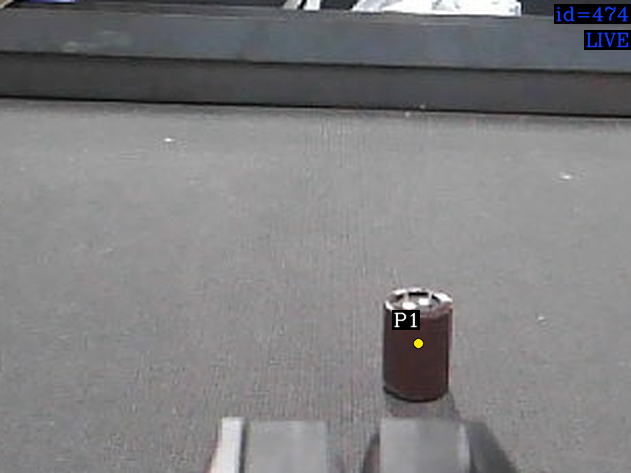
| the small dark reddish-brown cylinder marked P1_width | 31 millimetres |
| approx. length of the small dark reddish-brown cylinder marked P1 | 51 millimetres |
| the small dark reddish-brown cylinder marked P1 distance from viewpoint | 465 millimetres |
